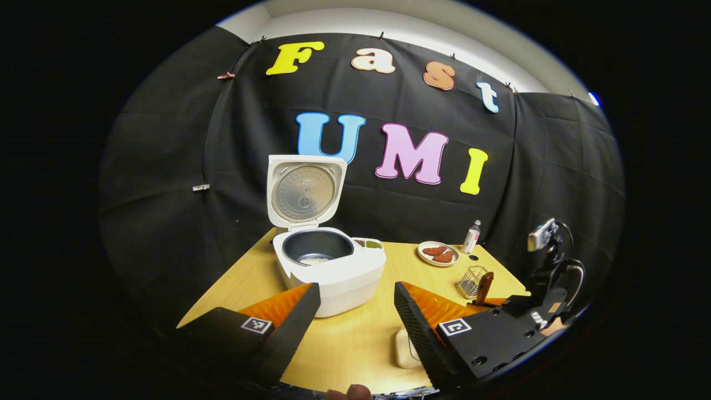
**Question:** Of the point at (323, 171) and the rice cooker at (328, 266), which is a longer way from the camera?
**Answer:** the point at (323, 171)

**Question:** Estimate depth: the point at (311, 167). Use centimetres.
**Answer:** 49.3 centimetres

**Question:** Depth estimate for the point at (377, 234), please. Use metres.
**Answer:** 0.947 metres

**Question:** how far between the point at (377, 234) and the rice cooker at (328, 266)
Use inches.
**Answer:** 24.1 inches

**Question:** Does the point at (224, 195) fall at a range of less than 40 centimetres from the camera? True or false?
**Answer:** false

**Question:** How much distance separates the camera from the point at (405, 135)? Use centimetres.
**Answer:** 80.1 centimetres

